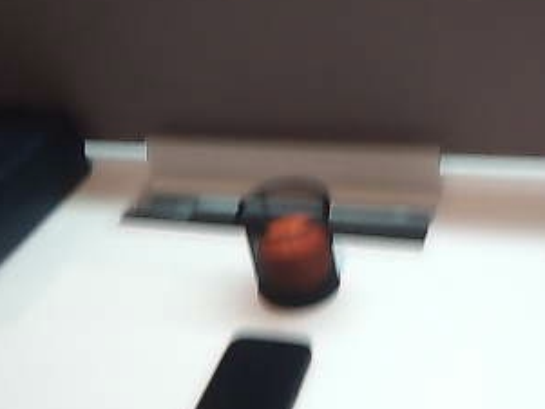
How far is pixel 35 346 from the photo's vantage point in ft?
2.688

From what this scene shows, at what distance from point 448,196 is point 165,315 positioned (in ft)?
1.081

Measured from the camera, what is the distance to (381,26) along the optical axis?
830 mm

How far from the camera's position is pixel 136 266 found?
0.897 m

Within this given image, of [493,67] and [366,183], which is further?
[366,183]

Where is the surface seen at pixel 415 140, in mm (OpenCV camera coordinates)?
(157, -71, 903)

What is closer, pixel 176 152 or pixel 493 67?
pixel 493 67

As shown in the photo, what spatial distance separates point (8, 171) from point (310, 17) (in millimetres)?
386

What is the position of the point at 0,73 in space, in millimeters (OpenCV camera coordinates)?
(-345, -167, 1064)

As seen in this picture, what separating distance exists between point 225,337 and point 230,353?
36mm

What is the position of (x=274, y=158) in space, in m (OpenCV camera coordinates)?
(0.002, -0.053, 0.953)

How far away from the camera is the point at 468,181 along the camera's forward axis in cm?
90.8

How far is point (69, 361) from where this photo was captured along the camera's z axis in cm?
79.1

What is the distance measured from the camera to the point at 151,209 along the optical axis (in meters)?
0.989

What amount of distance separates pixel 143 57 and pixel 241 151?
6.17 inches

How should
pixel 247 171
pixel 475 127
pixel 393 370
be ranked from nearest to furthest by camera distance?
pixel 393 370 → pixel 475 127 → pixel 247 171

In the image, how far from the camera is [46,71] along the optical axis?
1.033 meters

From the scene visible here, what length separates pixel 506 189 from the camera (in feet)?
2.892

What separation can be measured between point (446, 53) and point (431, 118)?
80 mm

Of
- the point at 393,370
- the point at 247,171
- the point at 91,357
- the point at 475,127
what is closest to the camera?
the point at 393,370

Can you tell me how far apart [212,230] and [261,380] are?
0.854 ft

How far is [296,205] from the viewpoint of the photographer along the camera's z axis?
77.3 cm

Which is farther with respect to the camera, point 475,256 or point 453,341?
point 475,256
